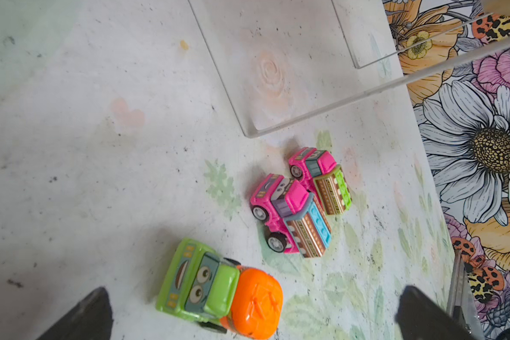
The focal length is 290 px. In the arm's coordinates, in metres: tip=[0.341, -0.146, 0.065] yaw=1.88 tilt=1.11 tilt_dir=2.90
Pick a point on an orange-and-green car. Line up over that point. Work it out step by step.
Orange-and-green car: at (219, 294)
Spot straight below the gripper: (186, 302)
Error right in the picture ≈ 0.009 m
Error up in the picture ≈ 0.002 m
Picture right, in the arm's axes = (cos(yaw), sin(yaw)) = (cos(1.88), sin(1.88)) = (-0.304, 0.953)
Picture up, in the arm's axes = (-sin(yaw), cos(yaw)) = (-0.953, -0.304)
Move = error right × picture right + error up × picture up = 0.009 × (-0.304, 0.953) + 0.002 × (-0.953, -0.304) = (-0.005, 0.008) m
Target = tip + move = (0.341, -0.146) + (-0.005, 0.008) = (0.336, -0.138) m
Distance to move = √((-0.005)² + 0.008²) = 0.009 m
Lined up already (within 0.02 m)? 0.009 < 0.02, so yes
